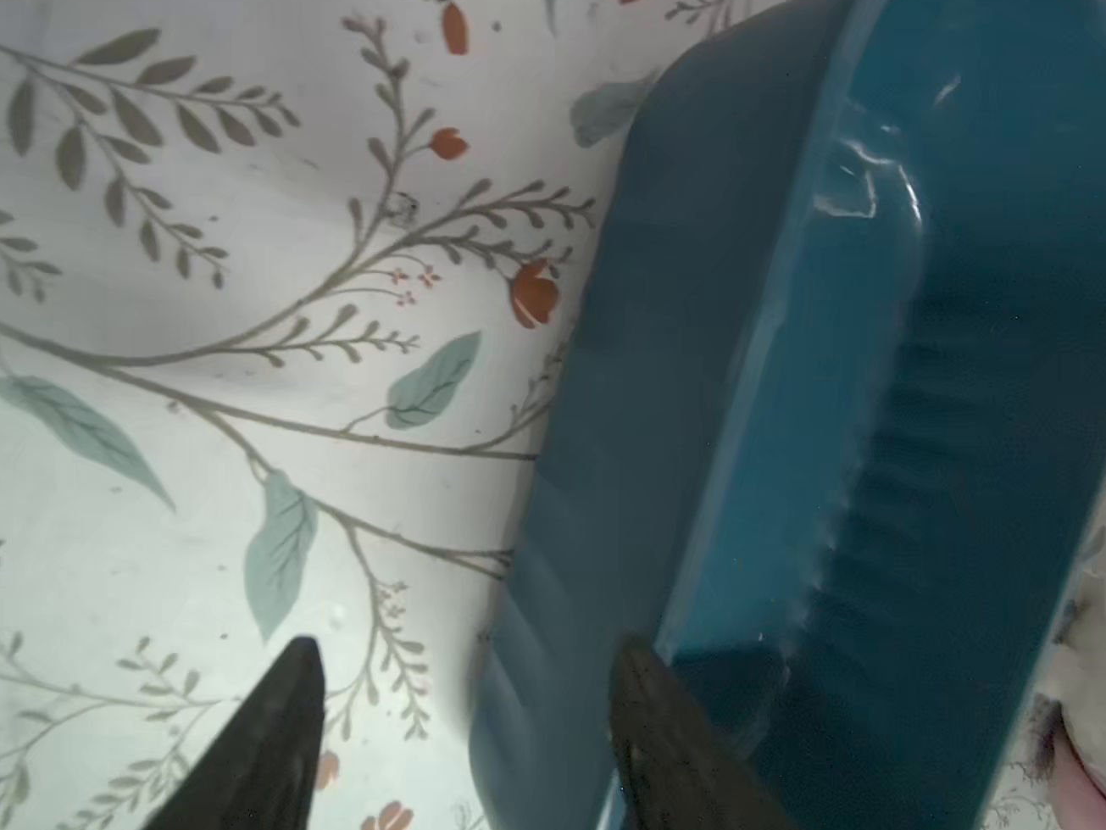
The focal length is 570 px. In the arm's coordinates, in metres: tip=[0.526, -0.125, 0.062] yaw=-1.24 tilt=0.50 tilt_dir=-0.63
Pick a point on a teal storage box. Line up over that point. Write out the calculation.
Teal storage box: pixel (847, 366)
Going straight down, the gripper lands at: (387, 516)
Error right in the image ≈ 0.169 m
Error up in the image ≈ 0.021 m
Image right, in the arm's axes = (cos(yaw), sin(yaw)) = (cos(-1.24), sin(-1.24)) = (0.325, -0.946)
Image up, in the arm's axes = (-sin(yaw), cos(yaw)) = (0.946, 0.325)
Move = error right × image right + error up × image up = 0.169 × (0.325, -0.946) + 0.021 × (0.946, 0.325) = (0.075, -0.153) m
Goal = tip + move = (0.526, -0.125) + (0.075, -0.153) = (0.601, -0.278) m
Length of the move = √(0.075² + (-0.153)²) = 0.170 m
Already lined up (within 0.02 m)? 0.170 ≥ 0.02, so no
